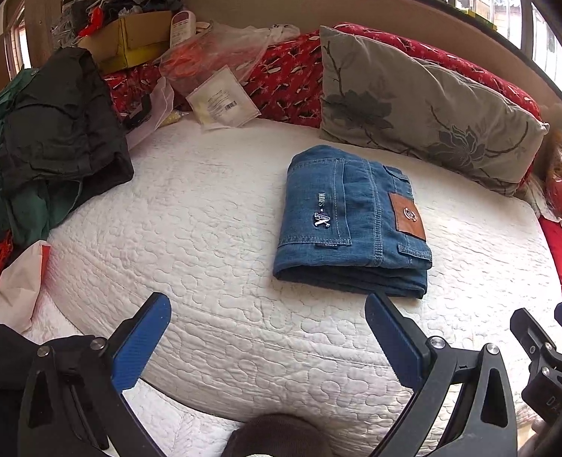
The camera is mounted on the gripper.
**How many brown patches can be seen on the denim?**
Just one

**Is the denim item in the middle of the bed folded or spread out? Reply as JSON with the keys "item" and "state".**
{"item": "denim item", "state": "folded"}

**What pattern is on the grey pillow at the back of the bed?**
It has a pattern of darker grey flowers with stems and leaves.

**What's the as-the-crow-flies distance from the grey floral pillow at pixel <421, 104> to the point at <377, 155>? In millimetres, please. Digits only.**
160

